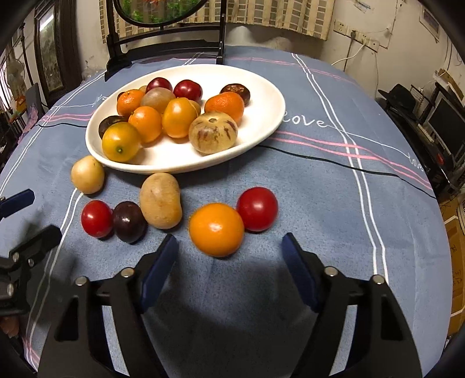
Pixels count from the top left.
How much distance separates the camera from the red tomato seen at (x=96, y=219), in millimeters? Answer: 110
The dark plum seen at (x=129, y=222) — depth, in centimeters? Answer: 11.2
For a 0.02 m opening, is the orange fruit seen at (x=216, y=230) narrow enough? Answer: No
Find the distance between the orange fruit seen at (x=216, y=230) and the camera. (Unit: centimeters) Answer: 10.2
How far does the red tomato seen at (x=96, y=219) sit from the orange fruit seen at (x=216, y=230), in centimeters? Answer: 9.6
